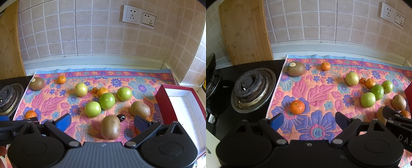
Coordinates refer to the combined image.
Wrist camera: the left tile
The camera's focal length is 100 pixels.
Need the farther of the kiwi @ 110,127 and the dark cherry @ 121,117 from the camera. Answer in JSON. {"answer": "dark cherry"}
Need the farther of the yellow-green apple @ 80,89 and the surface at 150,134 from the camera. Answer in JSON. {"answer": "yellow-green apple @ 80,89"}
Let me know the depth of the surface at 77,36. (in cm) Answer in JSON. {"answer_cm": 41.4}
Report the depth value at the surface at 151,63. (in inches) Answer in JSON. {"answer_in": 20.6}
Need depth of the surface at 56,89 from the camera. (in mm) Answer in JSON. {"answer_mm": 360}
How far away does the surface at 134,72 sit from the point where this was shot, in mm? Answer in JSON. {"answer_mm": 474}
